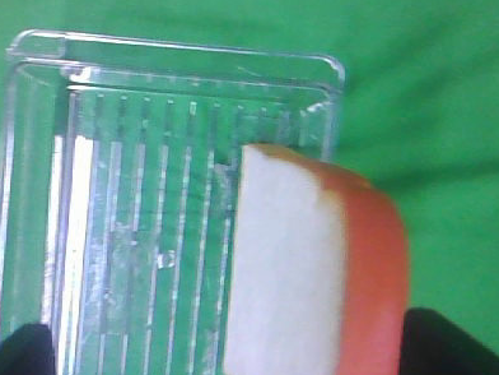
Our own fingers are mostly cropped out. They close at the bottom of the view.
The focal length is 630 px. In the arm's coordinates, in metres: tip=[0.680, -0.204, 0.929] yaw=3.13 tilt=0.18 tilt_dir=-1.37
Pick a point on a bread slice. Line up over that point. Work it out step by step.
Bread slice: pixel (317, 295)
Where the gripper would land: (224, 189)
Gap right in the image ≈ 0.028 m
Gap up in the image ≈ -0.009 m
Image right, in the arm's axes = (cos(yaw), sin(yaw)) = (cos(3.13), sin(3.13)) = (-1.000, 0.012)
Image up, in the arm's axes = (-sin(yaw), cos(yaw)) = (-0.012, -1.000)
Move = gap right * image right + gap up * image up = 0.028 * (-1.000, 0.012) + (-0.009) * (-0.012, -1.000) = (-0.028, 0.009) m
New position = tip + move = (0.680, -0.204) + (-0.028, 0.009) = (0.652, -0.195) m
Length of the move = sqrt((-0.028)^2 + 0.009^2) = 0.029 m
Lined up to begin with (within 0.02 m)? 0.029 >= 0.02, so no
